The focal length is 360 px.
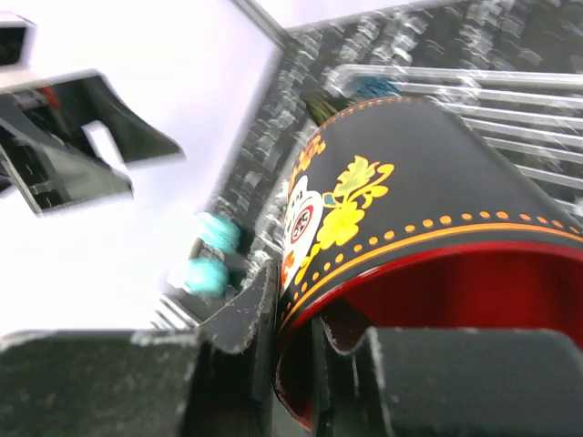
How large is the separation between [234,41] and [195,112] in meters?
0.200

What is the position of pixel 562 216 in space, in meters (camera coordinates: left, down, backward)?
(-0.066, -0.002, -0.087)

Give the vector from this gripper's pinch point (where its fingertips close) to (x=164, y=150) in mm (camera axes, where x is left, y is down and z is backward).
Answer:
(137, -96, -228)

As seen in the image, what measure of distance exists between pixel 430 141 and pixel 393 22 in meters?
0.730

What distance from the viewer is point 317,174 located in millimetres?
133

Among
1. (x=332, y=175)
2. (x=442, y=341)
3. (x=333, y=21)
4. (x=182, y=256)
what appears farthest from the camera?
(x=182, y=256)

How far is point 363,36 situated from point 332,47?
0.270 feet

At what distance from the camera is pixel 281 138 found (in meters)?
0.818

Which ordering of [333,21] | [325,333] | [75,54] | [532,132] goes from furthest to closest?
[333,21] > [75,54] > [532,132] > [325,333]

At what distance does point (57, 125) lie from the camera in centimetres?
33.2

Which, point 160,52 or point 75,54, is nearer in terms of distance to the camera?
point 75,54

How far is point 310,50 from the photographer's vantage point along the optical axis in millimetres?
862

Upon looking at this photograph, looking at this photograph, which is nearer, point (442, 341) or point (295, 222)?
point (442, 341)

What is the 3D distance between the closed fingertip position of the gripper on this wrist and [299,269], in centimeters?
4.5

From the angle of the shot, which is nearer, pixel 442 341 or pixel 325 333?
pixel 442 341

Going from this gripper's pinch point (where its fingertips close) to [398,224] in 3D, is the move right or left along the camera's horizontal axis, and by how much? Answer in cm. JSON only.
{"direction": "right", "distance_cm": 2.7}

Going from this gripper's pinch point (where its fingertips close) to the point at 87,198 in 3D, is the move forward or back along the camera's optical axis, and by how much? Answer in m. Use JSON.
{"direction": "forward", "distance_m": 0.157}

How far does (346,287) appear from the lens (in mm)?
85

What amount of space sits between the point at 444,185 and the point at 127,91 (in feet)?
2.570

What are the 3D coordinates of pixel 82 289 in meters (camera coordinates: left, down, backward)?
(0.458, 0.145, -0.760)

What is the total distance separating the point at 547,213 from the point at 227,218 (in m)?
0.792

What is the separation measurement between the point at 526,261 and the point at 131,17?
814 millimetres

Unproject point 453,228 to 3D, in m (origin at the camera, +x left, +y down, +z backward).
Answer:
(-0.035, 0.001, -0.079)

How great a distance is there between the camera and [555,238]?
77 millimetres

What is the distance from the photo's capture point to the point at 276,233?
72.7 centimetres

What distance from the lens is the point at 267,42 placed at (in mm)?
914

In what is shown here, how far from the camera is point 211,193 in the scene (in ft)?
2.995
